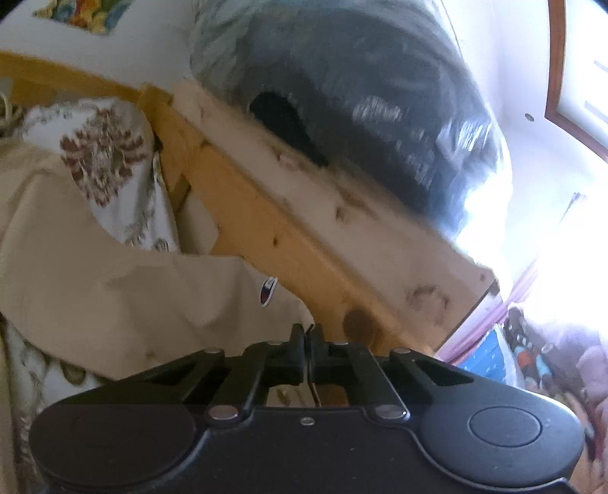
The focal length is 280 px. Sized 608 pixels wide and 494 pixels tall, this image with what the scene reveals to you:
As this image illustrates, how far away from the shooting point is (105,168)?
32.5 centimetres

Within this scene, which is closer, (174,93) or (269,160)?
(269,160)

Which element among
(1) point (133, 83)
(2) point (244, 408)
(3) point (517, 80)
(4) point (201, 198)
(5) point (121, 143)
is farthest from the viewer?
(3) point (517, 80)

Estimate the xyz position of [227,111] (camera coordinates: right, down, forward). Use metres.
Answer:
(-0.109, -0.204, 0.335)

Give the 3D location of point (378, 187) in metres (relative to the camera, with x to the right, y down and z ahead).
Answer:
(0.057, -0.060, 0.218)

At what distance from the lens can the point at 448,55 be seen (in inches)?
6.09

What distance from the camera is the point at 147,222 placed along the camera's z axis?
32.2 cm

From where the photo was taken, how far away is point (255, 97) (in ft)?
0.761

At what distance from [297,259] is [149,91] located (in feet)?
1.845

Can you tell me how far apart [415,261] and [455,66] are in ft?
0.514

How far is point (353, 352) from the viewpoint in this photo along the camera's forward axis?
0.312 ft

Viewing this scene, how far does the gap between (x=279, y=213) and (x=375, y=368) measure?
0.174 meters

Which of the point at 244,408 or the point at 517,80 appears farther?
the point at 517,80

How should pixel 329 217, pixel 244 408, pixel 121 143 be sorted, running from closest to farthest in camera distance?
pixel 244 408 → pixel 329 217 → pixel 121 143

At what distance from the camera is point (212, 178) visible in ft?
0.973

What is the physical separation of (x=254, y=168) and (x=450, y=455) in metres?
0.279

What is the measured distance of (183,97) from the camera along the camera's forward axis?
47.3 cm

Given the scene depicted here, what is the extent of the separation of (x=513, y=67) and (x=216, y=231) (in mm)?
2169

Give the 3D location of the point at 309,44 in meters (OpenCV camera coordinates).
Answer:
(0.001, -0.183, 0.187)

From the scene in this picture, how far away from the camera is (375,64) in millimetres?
169

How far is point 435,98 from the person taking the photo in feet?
0.536

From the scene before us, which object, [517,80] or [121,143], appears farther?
[517,80]

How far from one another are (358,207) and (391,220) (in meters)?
0.029
